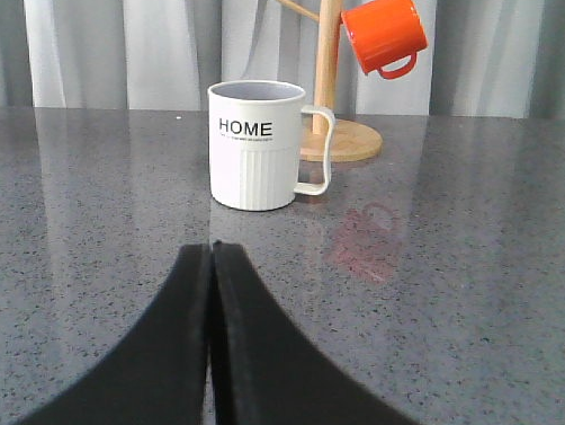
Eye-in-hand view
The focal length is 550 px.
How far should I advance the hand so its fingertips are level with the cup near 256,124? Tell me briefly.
Roughly 319 millimetres.
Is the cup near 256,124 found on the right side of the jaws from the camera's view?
Yes
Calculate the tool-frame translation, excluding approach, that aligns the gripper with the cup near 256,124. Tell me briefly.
You'd move 32 millimetres to the right and 63 millimetres down.
